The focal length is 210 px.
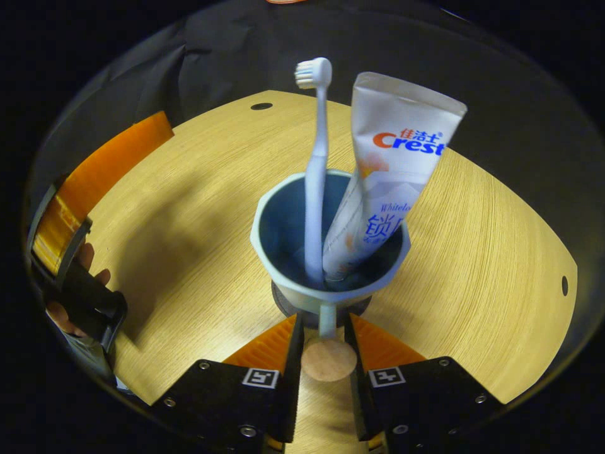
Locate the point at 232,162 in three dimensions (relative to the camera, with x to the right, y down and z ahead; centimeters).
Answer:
(-11.5, -11.8, 29.9)

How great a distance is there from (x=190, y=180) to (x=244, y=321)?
0.836ft

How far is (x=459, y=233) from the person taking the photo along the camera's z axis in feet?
0.671

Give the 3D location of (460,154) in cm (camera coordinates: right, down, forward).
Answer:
(30.7, -16.8, 28.3)

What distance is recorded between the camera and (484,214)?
0.216 m

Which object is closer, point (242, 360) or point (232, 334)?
point (242, 360)

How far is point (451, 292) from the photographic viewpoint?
168 millimetres

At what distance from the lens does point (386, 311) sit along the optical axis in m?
0.169

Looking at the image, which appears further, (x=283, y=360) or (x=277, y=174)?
(x=277, y=174)

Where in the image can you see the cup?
[293, 277]

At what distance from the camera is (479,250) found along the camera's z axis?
18.8cm

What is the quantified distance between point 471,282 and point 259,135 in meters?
0.423

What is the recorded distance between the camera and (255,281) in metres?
0.196

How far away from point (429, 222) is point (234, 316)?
0.256 meters

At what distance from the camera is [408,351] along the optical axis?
72 millimetres

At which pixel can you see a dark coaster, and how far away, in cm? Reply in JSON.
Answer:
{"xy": [287, 308], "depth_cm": 16.9}

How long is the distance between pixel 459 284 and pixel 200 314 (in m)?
0.290

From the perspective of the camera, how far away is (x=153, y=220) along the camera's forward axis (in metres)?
0.252

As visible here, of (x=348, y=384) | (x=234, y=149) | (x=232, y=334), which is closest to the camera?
(x=348, y=384)
